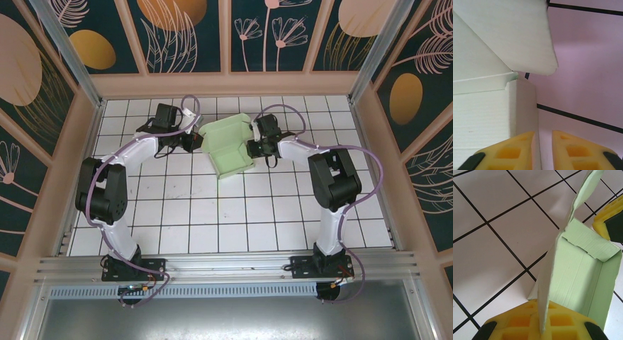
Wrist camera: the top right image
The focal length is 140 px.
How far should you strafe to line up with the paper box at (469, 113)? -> 0.081 m left
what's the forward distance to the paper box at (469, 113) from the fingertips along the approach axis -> 0.056 m
